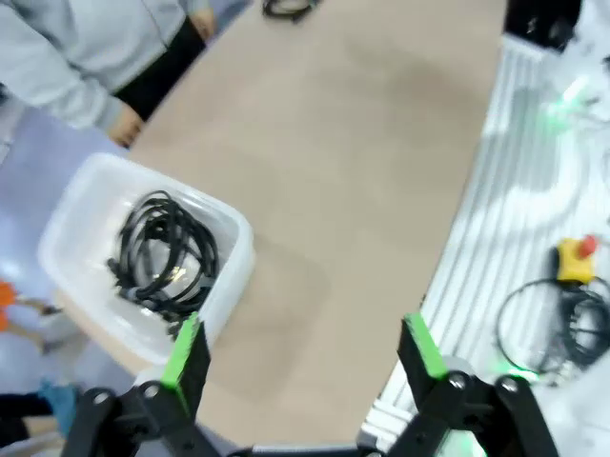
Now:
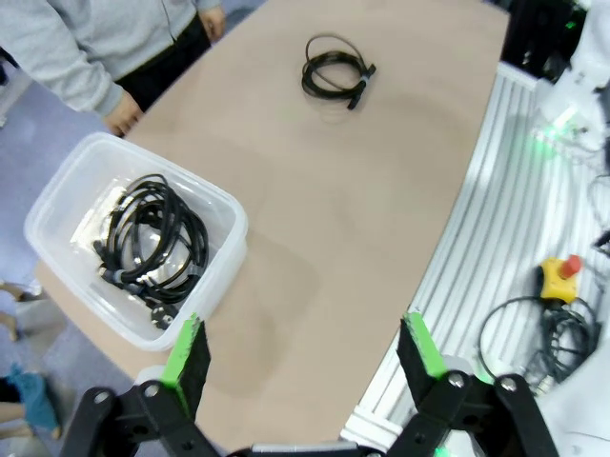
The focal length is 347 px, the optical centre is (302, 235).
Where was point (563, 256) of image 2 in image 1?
[579, 235]
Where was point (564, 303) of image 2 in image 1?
[582, 283]
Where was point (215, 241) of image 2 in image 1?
[224, 251]
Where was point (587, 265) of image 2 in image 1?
[604, 242]
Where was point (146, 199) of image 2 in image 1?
[153, 215]
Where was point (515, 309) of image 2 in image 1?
[532, 293]
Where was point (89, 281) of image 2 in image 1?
[104, 299]
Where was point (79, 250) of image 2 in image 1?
[94, 270]
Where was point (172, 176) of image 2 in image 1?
[175, 192]
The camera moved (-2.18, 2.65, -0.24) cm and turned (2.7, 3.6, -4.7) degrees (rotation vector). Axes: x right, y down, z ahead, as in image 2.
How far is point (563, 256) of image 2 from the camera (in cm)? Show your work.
In image 1: (579, 235)
Lens distortion: too large to triangulate
Depth ≈ 60.4 cm
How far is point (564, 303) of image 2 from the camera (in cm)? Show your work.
In image 1: (582, 283)
Lens distortion: too large to triangulate
Depth ≈ 54.2 cm
